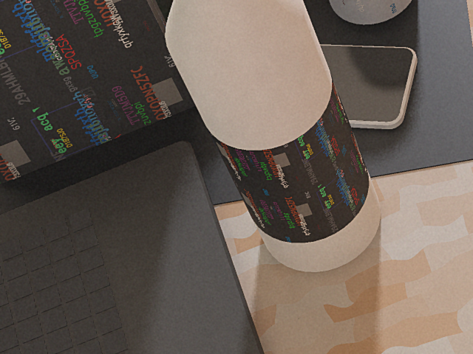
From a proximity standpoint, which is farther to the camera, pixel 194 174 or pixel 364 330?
pixel 194 174

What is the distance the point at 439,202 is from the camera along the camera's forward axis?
1215 mm

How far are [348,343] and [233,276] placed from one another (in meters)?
0.10

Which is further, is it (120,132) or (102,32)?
(120,132)

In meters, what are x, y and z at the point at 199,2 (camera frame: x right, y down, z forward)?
(-0.021, -0.103, 1.004)

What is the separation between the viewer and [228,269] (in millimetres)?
1216

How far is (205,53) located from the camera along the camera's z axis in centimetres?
102.1

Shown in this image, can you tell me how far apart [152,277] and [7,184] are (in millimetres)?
169

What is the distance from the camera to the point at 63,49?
1.24 metres

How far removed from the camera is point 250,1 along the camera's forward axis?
1007 millimetres

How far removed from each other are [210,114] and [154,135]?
251 millimetres

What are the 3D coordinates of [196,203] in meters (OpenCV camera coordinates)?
(-0.030, 0.019, 1.256)

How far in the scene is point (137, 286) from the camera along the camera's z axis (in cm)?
122.9

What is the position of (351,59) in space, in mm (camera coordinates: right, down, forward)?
(87, -89, 1295)

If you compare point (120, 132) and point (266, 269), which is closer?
point (266, 269)

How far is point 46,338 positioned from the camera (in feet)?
4.02

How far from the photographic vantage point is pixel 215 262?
1.22 m

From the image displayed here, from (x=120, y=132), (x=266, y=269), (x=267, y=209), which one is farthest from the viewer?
(x=120, y=132)

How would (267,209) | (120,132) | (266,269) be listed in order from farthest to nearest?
1. (120,132)
2. (266,269)
3. (267,209)

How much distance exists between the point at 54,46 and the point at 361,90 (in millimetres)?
231

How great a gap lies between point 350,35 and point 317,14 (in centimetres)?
3.7

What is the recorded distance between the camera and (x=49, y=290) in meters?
1.25

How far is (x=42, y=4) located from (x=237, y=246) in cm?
22.4
